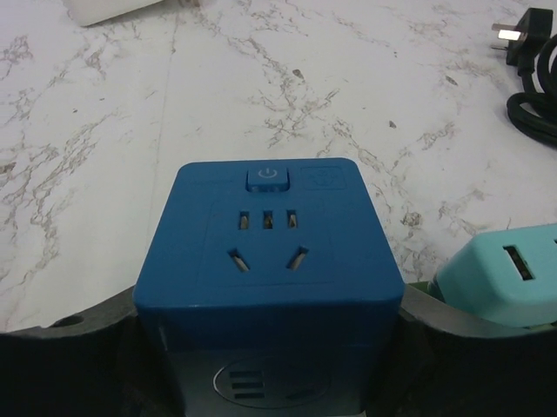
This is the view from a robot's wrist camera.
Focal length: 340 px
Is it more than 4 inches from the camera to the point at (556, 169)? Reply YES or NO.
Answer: YES
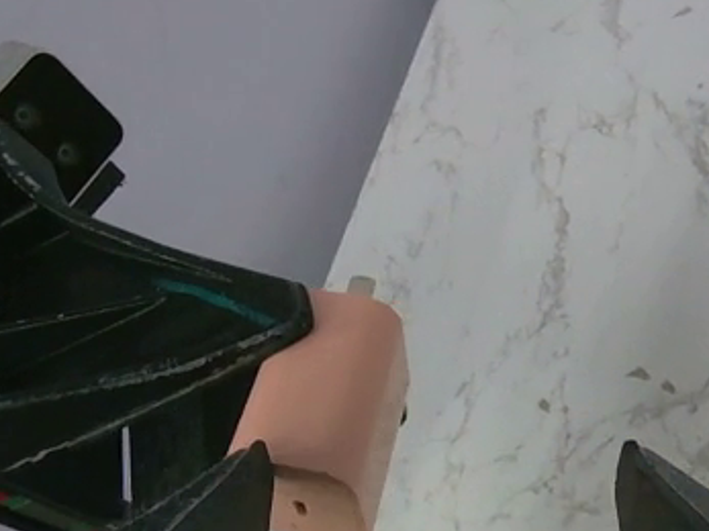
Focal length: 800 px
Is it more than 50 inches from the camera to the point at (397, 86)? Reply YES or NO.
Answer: NO
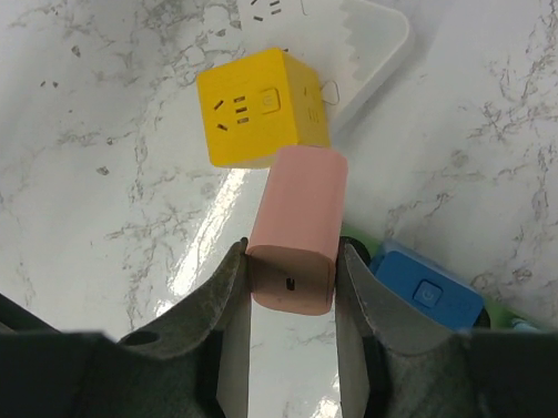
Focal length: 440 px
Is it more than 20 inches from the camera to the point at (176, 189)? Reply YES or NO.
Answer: NO
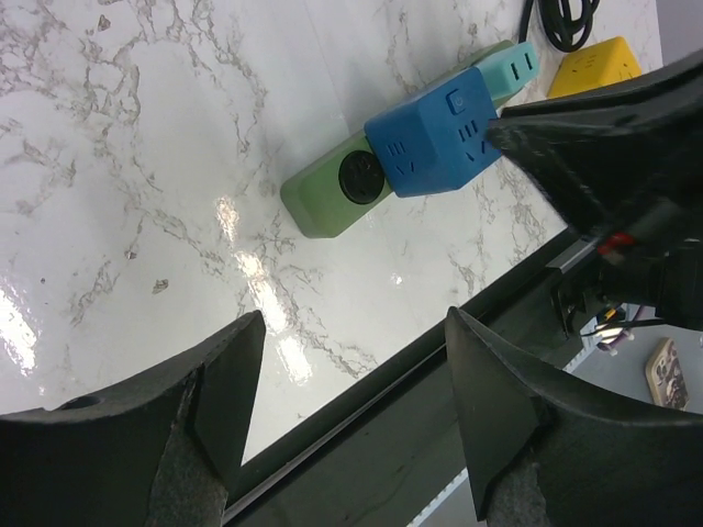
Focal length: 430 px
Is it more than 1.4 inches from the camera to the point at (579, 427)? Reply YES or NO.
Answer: YES
